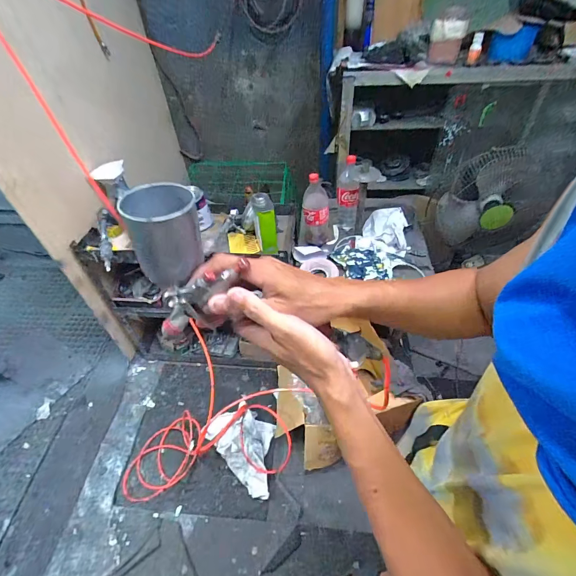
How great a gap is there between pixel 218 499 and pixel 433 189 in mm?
1553

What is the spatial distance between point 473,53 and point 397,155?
0.428 m

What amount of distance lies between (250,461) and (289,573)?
0.352 metres

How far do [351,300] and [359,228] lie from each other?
102.0cm

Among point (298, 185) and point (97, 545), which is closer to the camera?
point (97, 545)

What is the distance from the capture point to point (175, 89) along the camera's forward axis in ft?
5.218

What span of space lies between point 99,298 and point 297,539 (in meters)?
1.130

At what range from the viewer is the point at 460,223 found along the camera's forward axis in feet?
4.060

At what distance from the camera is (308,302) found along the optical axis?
0.330 meters

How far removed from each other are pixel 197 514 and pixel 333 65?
5.592 ft

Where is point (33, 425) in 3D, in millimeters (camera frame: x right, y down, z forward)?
(-1107, 596, 1431)

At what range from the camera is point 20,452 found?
135.4 centimetres

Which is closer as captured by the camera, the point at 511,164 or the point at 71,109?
the point at 511,164

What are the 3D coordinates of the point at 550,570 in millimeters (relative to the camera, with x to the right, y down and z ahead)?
(168, 180, 210)

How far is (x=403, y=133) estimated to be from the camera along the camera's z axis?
1.401 m

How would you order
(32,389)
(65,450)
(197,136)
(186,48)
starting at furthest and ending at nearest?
(197,136)
(32,389)
(65,450)
(186,48)

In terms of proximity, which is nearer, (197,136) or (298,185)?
(298,185)

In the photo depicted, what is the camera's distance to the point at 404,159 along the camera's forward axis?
1.515 metres

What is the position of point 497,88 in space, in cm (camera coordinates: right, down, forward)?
(75.9, -72.3, 119.4)

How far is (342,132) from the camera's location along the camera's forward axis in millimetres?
1391

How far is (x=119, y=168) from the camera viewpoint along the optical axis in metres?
1.227

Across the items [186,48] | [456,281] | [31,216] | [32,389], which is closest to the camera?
[456,281]

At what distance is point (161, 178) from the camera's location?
6.200 feet
